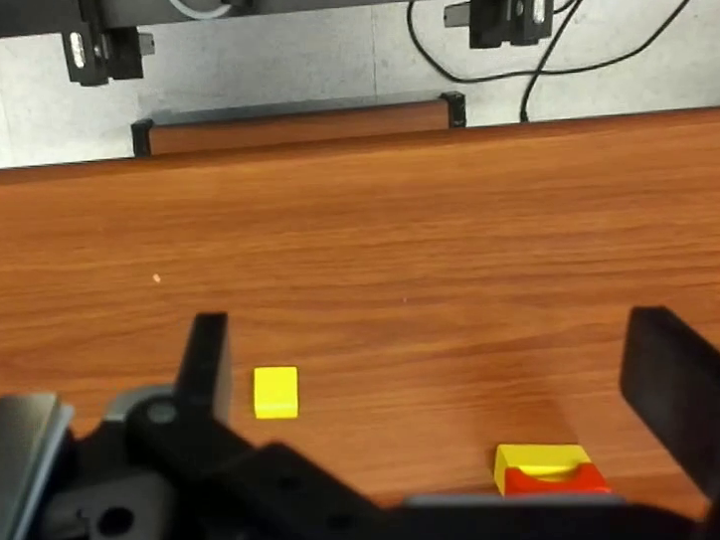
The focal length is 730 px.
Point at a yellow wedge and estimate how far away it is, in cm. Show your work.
Pixel: (274, 391)
Edges: (275, 366), (275, 419)
Size in pixels = 419 − 366 = 53 px
Actual size ≈ 3.8 cm
Depth = focal length × actual size ÷ size in pixels = 730 × 3.8 ÷ 53 = 52.3 cm
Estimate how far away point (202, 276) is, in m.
0.503
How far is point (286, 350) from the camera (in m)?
0.520
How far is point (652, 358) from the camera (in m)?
0.150
